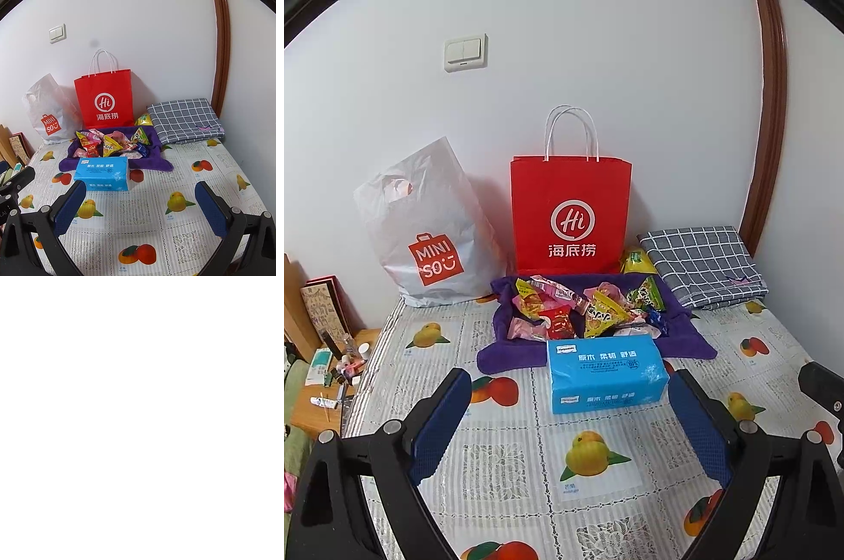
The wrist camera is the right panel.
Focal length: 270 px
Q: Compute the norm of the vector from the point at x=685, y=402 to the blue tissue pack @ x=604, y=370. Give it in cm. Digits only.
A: 23.3
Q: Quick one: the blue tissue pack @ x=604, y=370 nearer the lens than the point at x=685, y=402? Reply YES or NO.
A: NO
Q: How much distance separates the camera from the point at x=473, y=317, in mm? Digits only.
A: 482
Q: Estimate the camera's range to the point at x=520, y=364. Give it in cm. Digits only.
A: 38.0
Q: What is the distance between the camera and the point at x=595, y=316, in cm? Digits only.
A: 41.1
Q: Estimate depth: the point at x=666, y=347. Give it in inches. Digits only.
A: 15.6
